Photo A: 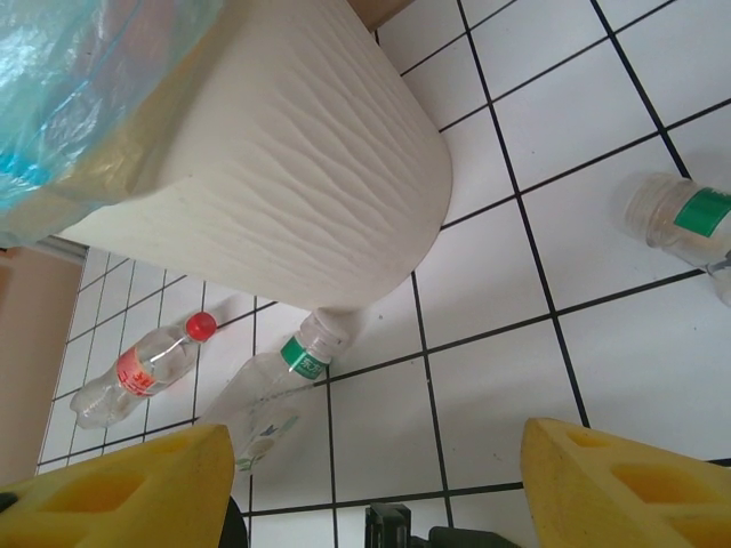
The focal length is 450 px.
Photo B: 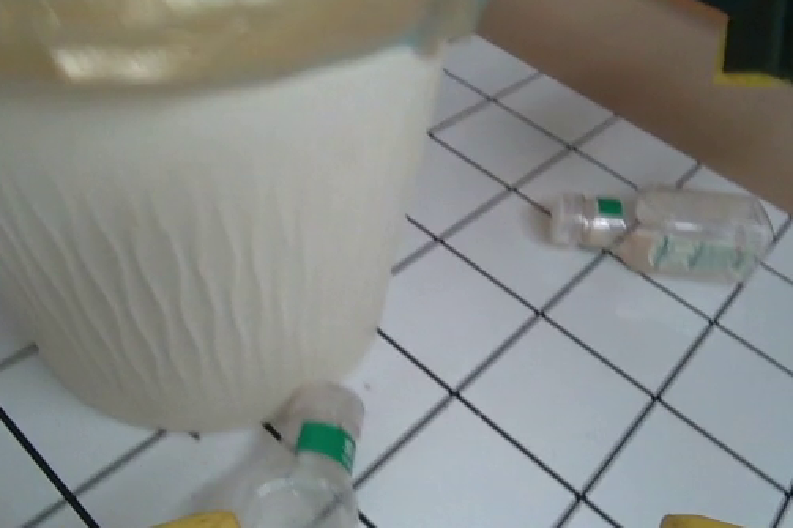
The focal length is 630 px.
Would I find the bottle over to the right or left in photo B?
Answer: Right
